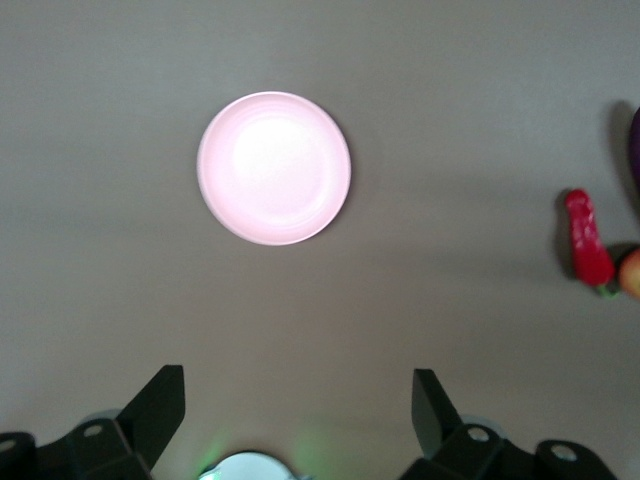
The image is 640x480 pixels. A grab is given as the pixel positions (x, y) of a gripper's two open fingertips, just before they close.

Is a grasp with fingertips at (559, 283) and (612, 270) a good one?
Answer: No

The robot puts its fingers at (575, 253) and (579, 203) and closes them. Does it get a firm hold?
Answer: No

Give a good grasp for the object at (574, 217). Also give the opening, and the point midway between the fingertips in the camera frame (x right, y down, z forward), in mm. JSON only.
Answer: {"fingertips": [[557, 246], [599, 229]], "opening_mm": 56, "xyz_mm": [344, -8, 518]}

